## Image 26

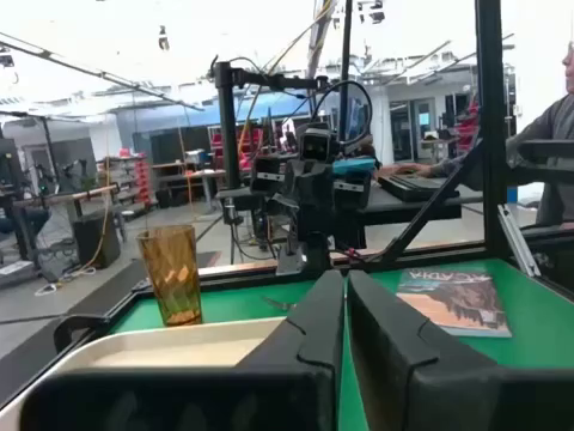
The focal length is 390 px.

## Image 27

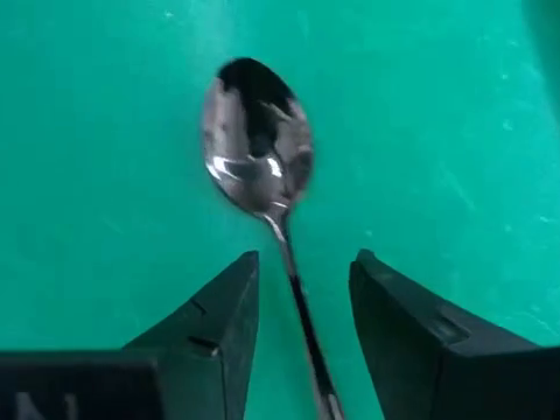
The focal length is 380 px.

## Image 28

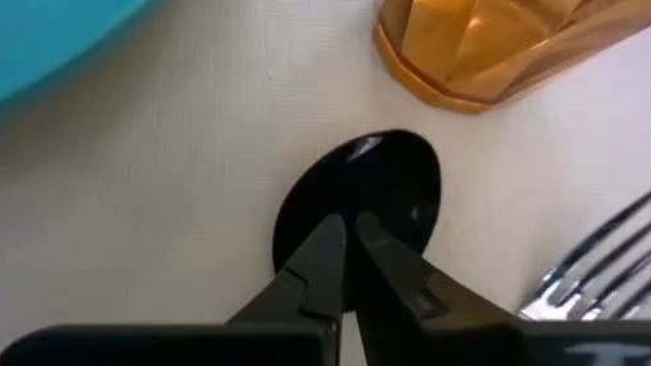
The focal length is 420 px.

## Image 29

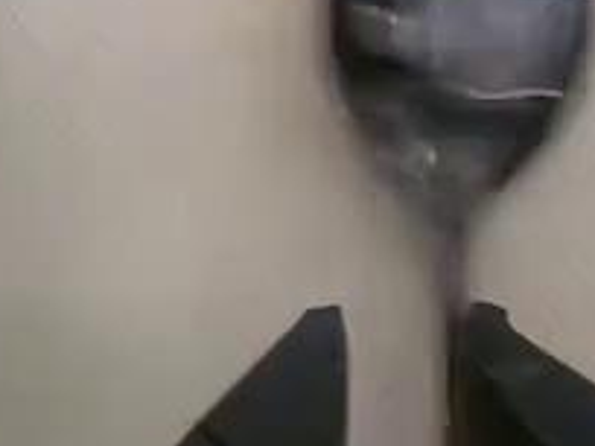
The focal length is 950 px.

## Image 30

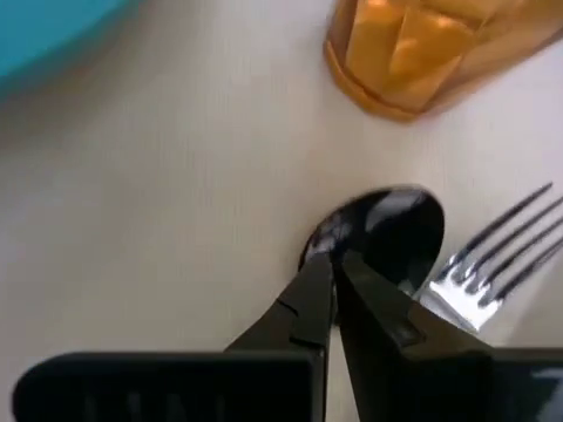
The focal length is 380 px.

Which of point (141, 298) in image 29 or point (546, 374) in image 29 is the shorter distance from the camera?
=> point (546, 374) in image 29
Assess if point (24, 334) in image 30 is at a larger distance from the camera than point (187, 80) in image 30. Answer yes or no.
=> no
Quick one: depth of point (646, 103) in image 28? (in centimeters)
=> 16cm
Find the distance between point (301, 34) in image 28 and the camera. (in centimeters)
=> 14cm
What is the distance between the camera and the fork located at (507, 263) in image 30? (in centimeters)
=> 14cm
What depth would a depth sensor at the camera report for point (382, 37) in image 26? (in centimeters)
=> 445cm
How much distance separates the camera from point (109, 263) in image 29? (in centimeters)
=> 14cm
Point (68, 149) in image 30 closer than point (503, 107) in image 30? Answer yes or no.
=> yes
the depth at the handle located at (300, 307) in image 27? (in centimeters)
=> 13cm
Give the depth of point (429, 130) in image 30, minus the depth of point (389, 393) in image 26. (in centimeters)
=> 8cm
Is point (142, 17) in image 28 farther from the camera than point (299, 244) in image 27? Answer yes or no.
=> no
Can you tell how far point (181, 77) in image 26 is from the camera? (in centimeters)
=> 471cm
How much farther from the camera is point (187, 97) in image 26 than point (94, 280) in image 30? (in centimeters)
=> 477cm
